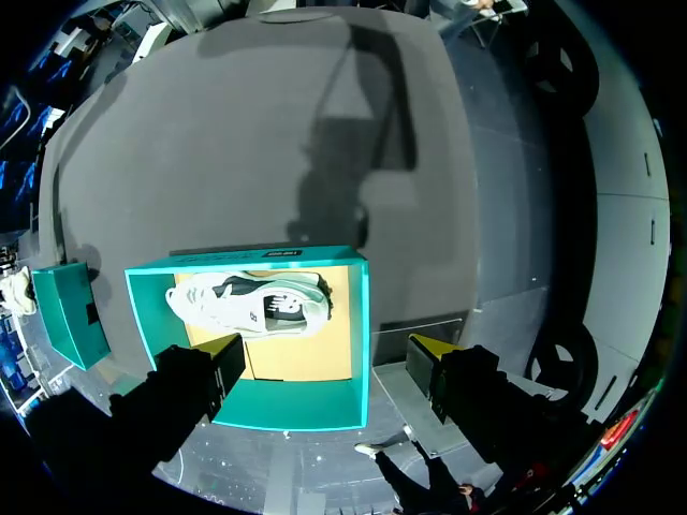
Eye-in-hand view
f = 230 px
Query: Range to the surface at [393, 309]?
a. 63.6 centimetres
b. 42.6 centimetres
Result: b.
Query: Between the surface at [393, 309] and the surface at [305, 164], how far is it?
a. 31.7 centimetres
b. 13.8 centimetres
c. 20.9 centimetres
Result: a.
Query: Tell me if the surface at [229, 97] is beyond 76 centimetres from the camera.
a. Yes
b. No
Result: b.
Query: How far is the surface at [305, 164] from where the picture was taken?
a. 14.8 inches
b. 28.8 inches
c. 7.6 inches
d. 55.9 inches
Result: a.
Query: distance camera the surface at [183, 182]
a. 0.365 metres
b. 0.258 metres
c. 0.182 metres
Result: a.
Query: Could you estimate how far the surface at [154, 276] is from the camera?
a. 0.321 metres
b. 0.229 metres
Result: a.
